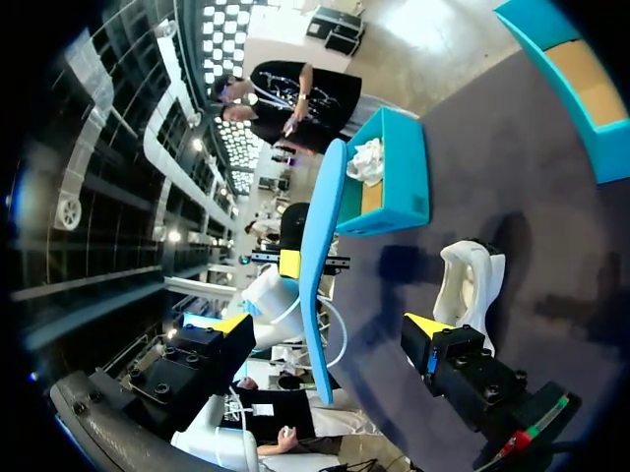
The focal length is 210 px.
the insole at (311, 265) vs the paper at (369, 158) nearer = the insole
sensor-to-shoe at (468, 280) distance = 30.3 cm
range the paper at (369, 158) to the insole at (311, 265) = 51.7 cm
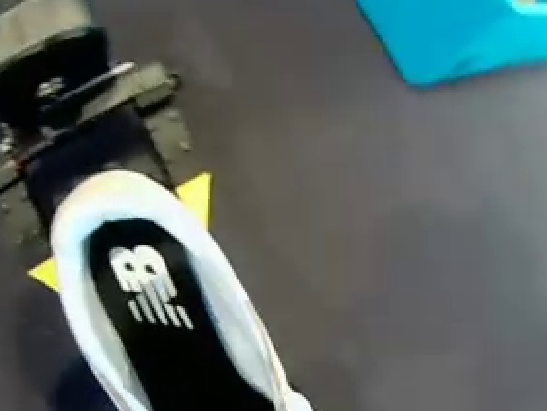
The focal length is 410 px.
the spot at (421, 223) vs the shoe at (176, 336) nearer = the shoe at (176, 336)
sensor-to-spot at (199, 139) distance = 29.9 cm
range the dark insole at (156, 295) to the shoe at (176, 336) = 2.7 cm
